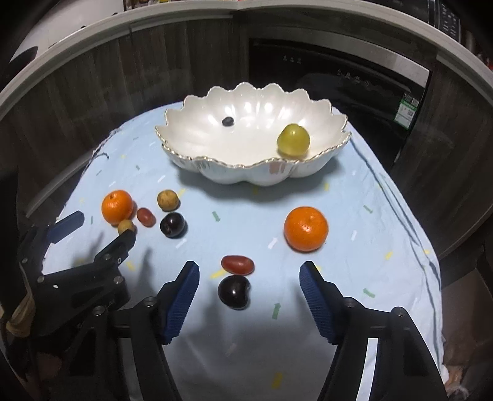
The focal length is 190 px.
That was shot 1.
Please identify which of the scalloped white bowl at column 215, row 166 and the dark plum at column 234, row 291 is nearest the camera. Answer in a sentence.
Checking the scalloped white bowl at column 215, row 166 against the dark plum at column 234, row 291, the one with less depth is the dark plum.
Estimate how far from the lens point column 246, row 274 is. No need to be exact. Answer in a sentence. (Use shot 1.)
The distance from the camera to point column 246, row 274 is 7 inches.
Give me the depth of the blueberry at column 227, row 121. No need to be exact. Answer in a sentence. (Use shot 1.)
The distance from the camera to the blueberry at column 227, row 121 comes out to 13 inches.
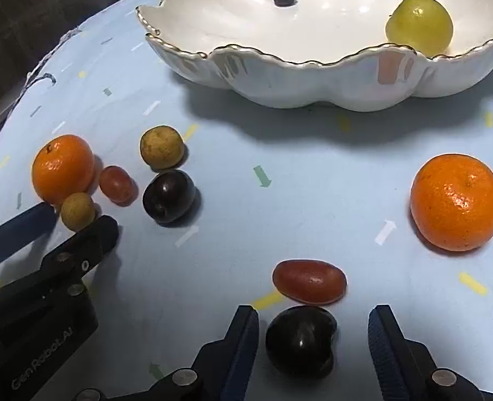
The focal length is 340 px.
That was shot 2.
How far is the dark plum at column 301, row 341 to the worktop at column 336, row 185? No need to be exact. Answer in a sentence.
Going straight from the dark plum at column 301, row 341 to the worktop at column 336, row 185 covers 3 inches.
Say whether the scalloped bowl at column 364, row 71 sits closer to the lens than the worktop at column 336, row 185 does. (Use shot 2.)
yes
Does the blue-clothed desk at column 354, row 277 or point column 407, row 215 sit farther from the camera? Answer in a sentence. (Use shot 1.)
Given the blue-clothed desk at column 354, row 277 and point column 407, row 215, the farther one from the lens is point column 407, row 215.
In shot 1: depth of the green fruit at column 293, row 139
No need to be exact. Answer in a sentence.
The depth of the green fruit at column 293, row 139 is 9 inches.
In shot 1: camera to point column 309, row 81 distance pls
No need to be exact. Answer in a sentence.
Along the camera's viewing axis, point column 309, row 81 is 18 inches out.
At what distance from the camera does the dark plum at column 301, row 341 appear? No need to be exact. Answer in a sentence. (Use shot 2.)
The estimated depth of the dark plum at column 301, row 341 from the camera is 4 inches.
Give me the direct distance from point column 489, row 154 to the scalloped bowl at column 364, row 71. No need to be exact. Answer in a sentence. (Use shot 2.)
In the real scene, point column 489, row 154 and the scalloped bowl at column 364, row 71 are separated by 4 inches, point to point.
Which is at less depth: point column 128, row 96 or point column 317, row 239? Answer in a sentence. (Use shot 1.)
Point column 128, row 96 and point column 317, row 239 differ in depth, and the closer of them is point column 317, row 239.
